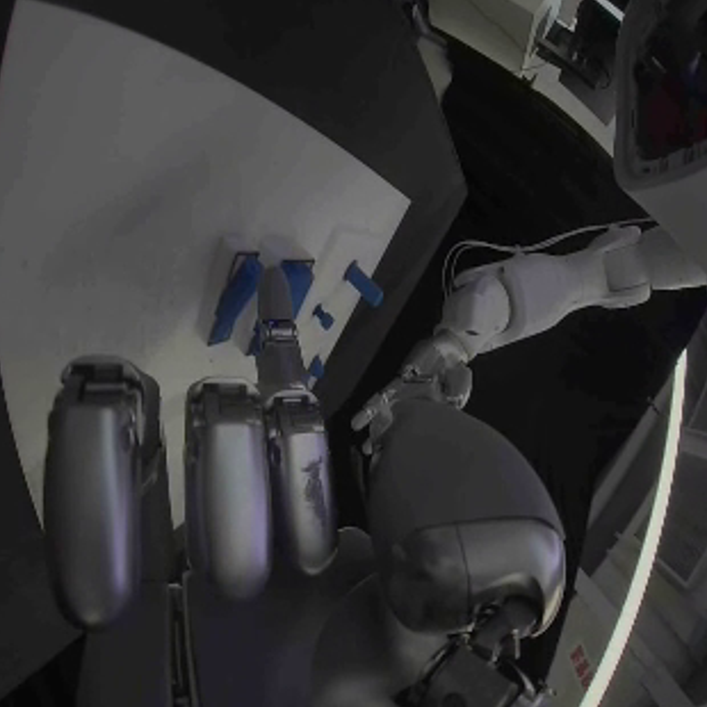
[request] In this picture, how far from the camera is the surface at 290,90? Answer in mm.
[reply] Roughly 136 millimeters.
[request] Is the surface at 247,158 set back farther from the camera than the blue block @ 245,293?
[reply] No.
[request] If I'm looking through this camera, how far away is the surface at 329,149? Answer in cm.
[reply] 19.0 centimeters.
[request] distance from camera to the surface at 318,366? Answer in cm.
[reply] Somewhere near 38.1 centimeters.
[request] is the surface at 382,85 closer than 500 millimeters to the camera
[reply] Yes.
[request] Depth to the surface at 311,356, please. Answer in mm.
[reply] 383 millimeters or so.
